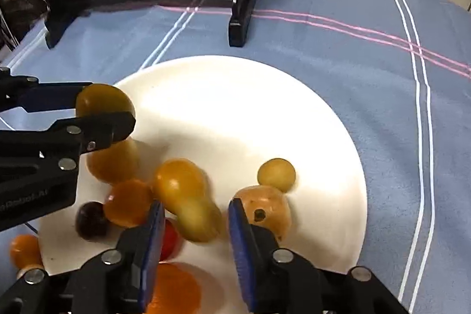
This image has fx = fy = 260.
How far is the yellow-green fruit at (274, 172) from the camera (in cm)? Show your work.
Physical size ~ 2.8 cm
Edge pixels: (259, 167), (295, 179)
Size in the image = sqrt((295 - 259)**2 + (179 - 167)**2) = 38 px
Depth = focal length * physical size / size in the image = 260 * 2.8 / 38 = 19.2 cm
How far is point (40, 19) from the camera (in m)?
1.138
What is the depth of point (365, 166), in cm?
17.7
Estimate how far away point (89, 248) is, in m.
0.191
